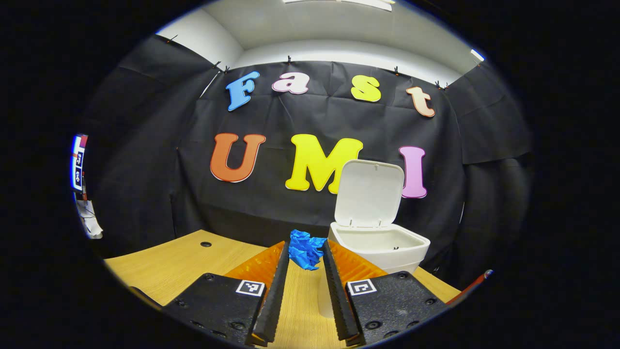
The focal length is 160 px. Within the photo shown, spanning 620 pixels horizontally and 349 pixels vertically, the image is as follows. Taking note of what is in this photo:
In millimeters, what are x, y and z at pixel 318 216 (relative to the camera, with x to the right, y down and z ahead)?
(50, 191, 666)

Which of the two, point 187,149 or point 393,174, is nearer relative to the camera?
point 393,174

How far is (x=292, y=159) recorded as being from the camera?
2.305 feet

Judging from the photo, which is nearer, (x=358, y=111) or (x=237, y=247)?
(x=237, y=247)

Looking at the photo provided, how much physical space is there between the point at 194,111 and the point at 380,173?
1.04 meters

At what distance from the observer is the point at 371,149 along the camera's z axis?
2.388ft

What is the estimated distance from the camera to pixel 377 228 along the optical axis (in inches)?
14.22

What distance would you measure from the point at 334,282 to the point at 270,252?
6.6 centimetres

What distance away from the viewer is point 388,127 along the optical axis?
0.74m

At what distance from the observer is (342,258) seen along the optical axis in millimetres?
109

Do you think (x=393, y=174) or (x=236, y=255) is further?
(x=236, y=255)

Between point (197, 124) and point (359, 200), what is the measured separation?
36.60 inches

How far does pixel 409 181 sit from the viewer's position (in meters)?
0.65

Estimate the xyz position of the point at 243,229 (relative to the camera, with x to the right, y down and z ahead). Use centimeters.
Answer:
(-30.5, 27.2, 65.6)

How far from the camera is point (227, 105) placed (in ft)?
2.36

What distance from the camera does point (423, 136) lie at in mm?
678

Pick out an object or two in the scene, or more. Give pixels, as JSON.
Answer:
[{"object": "light wooden desktop", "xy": [179, 261]}, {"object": "white plastic desktop garbage bin", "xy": [387, 247]}]

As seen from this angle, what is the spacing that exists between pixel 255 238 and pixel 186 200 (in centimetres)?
46.6
